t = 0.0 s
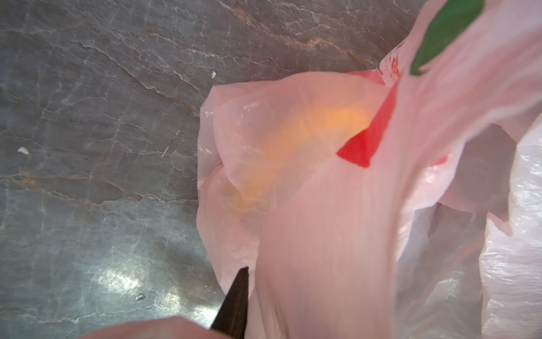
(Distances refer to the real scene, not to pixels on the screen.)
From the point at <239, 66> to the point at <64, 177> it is 16.0 cm.
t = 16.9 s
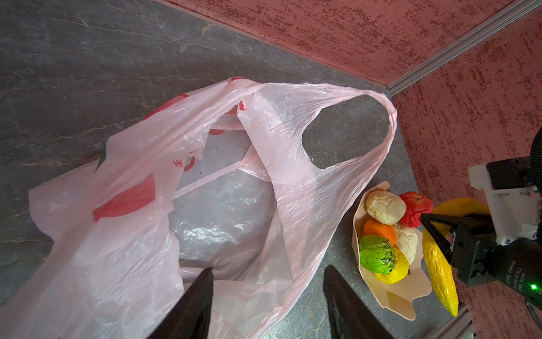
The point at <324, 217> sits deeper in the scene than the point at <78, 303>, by 13.5 cm.
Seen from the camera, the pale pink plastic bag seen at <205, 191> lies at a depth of 31.0 cm.
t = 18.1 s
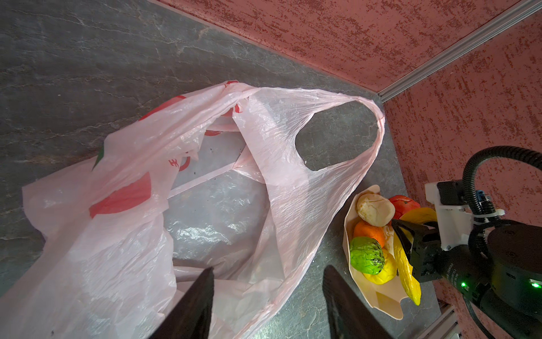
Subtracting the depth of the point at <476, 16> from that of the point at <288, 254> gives -22.8 cm.
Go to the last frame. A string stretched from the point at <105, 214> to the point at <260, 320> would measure 18.0 cm.
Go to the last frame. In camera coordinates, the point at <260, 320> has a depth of 20.7 cm.
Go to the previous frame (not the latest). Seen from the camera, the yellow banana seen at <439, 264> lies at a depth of 27.7 cm.
